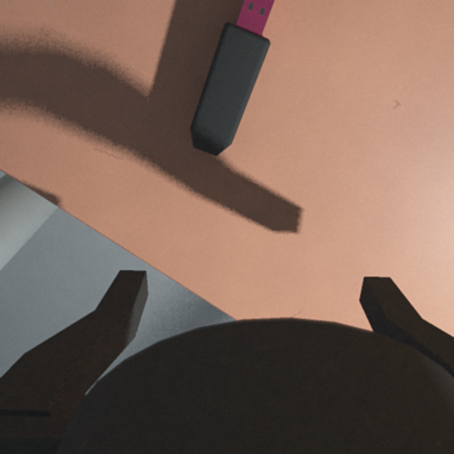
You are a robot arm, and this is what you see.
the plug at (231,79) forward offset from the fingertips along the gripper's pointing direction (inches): 0.4
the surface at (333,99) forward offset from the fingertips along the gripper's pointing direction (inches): 0.9
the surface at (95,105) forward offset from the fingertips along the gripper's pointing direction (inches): 1.0
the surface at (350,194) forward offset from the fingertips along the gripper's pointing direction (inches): 0.9
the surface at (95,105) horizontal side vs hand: left
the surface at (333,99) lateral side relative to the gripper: right
